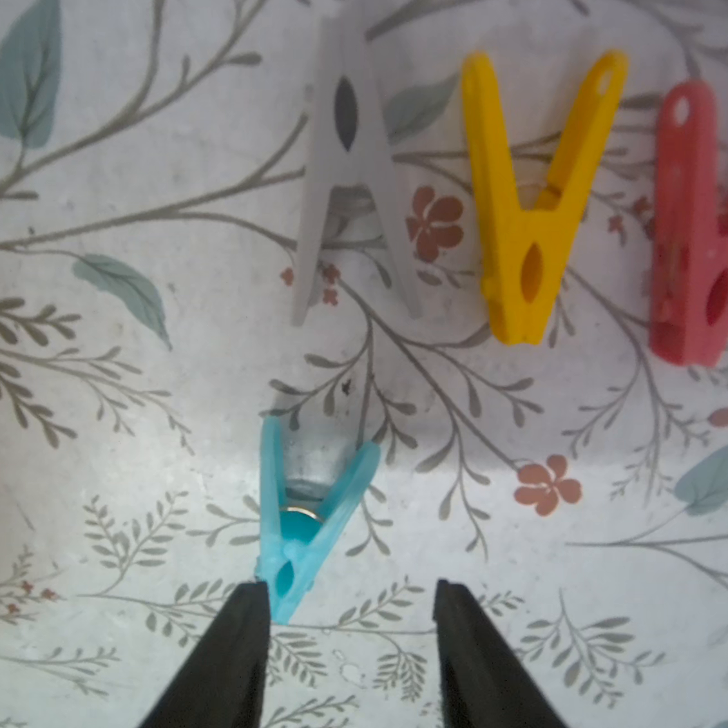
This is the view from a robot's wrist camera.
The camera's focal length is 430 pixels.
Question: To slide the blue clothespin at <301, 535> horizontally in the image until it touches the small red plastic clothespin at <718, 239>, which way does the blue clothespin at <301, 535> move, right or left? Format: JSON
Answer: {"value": "right"}

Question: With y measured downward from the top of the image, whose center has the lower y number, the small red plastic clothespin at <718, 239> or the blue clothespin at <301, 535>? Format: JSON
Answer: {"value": "the small red plastic clothespin"}

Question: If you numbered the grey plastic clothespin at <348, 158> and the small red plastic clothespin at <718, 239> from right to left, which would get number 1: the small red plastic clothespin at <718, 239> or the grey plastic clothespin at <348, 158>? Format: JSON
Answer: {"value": "the small red plastic clothespin"}

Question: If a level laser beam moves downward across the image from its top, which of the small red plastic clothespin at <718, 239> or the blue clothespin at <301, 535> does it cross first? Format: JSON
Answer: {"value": "the small red plastic clothespin"}

